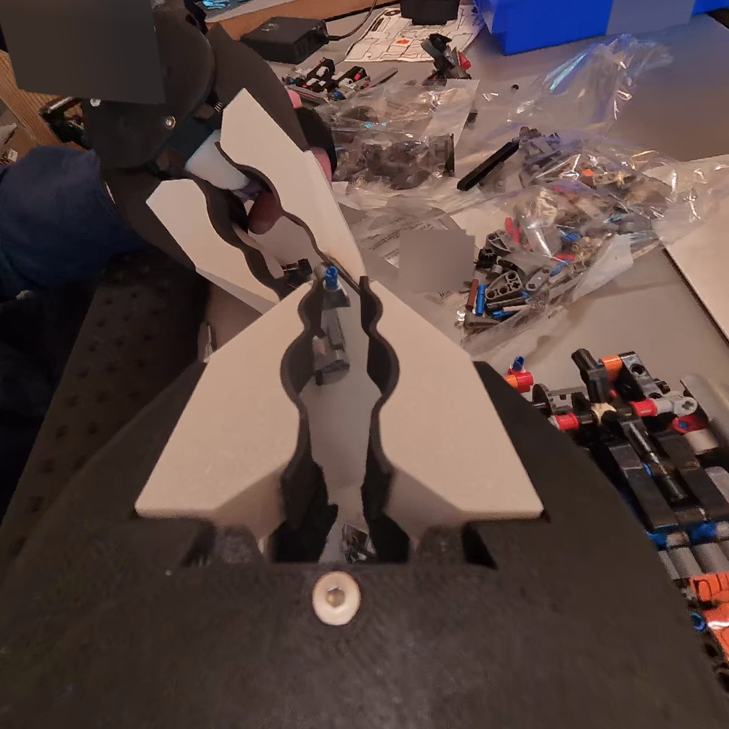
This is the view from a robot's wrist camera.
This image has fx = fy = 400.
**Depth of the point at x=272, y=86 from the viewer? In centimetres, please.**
15.4

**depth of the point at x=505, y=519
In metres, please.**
0.067

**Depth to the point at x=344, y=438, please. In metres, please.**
0.243

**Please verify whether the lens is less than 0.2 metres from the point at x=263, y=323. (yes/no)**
yes

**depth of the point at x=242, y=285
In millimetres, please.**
167

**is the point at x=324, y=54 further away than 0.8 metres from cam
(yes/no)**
no

